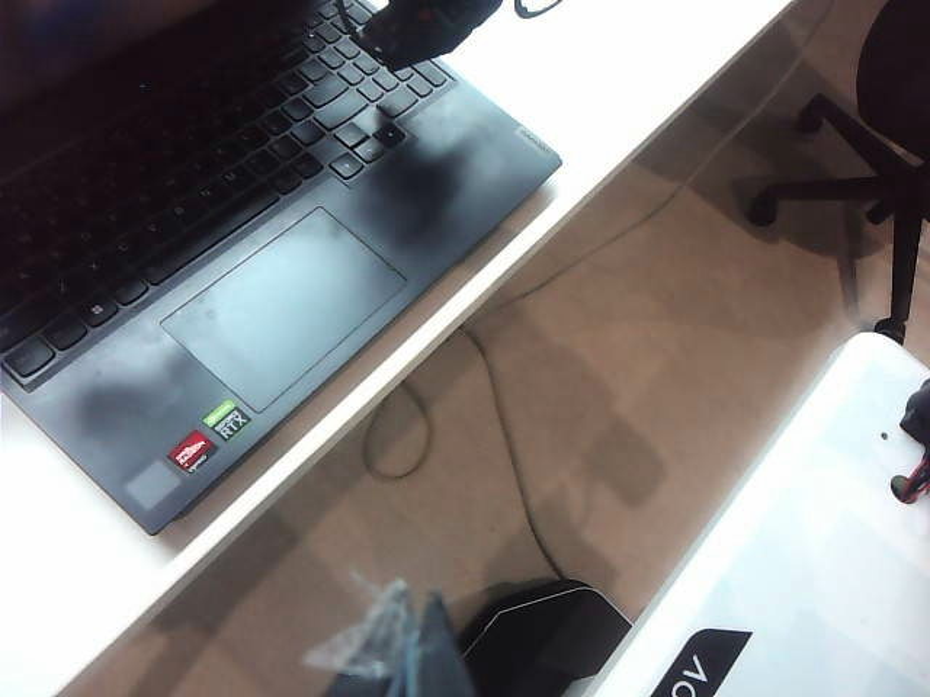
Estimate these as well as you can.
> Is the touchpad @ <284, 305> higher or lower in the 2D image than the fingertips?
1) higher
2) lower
1
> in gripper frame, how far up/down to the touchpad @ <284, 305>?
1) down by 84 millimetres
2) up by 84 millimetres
1
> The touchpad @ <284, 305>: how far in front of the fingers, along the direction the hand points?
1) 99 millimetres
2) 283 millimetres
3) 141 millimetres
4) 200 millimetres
2
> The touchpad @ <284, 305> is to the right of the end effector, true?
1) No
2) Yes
1
